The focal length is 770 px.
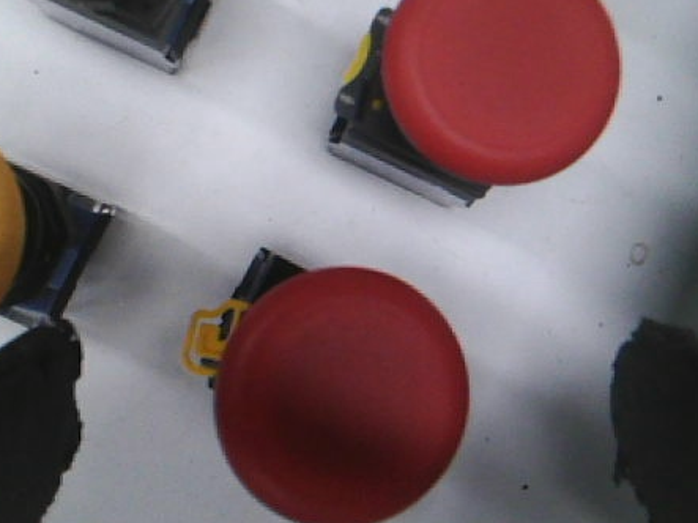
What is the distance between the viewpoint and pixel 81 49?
0.597ft

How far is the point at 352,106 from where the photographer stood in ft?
0.496

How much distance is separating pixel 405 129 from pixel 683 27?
12.0 centimetres

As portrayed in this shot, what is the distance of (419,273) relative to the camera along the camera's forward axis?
193 mm

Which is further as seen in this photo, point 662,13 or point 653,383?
point 662,13

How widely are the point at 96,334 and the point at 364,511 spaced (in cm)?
9.3

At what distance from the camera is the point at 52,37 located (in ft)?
0.595

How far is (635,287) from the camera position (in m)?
0.200

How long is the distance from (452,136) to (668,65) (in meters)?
0.111

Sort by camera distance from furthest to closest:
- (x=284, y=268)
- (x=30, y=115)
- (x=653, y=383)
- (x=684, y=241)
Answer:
1. (x=684, y=241)
2. (x=30, y=115)
3. (x=284, y=268)
4. (x=653, y=383)

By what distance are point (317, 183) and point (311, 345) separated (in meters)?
0.081

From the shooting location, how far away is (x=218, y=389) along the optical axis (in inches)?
4.57

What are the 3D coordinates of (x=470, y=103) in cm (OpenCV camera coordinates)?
(1.9, -2.4, 11.8)

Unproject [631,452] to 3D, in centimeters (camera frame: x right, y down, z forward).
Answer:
(3.7, 2.5, 10.4)

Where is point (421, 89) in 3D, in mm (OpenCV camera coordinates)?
(11, -27, 117)

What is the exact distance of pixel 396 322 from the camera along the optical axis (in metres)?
0.116

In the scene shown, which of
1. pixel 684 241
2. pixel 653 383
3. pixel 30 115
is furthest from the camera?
pixel 684 241

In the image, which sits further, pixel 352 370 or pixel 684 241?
pixel 684 241

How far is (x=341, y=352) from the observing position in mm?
115

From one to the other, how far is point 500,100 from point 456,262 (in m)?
0.080

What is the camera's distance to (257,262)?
0.167 meters

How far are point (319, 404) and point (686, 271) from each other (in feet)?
0.419

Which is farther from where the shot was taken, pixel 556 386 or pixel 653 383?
pixel 556 386
